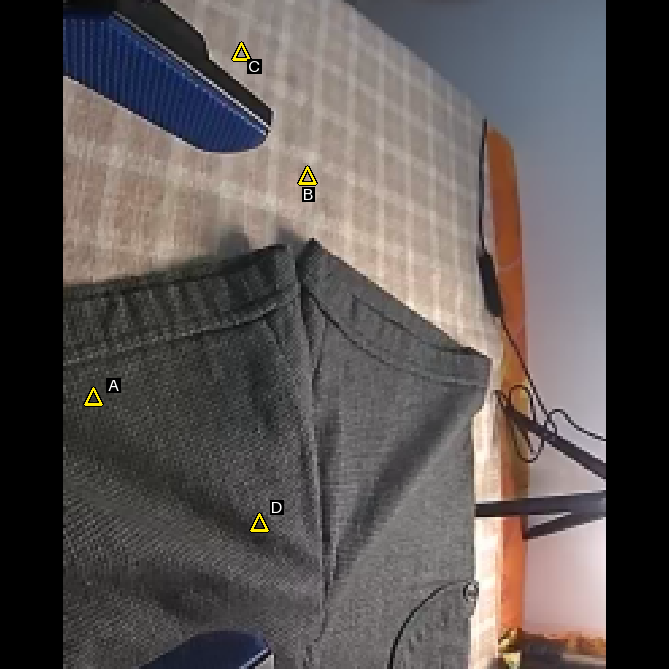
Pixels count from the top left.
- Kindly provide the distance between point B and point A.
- 231 mm
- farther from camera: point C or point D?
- point C
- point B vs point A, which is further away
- point B
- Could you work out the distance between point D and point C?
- 318 mm
